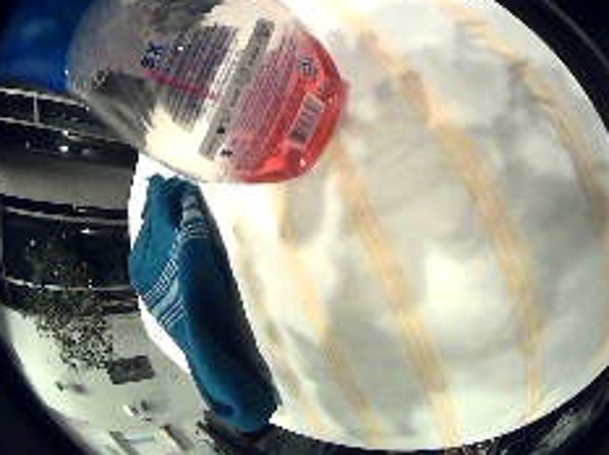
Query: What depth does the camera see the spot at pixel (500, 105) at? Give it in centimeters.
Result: 6.1 centimeters
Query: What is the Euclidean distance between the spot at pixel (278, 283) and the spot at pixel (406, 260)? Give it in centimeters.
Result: 10.6 centimeters
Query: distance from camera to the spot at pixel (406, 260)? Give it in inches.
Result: 4.1 inches
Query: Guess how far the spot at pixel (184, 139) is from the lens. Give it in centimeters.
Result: 7.4 centimeters
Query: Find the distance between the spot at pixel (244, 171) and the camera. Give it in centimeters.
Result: 10.7 centimeters
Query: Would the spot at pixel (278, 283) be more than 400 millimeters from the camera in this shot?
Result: no
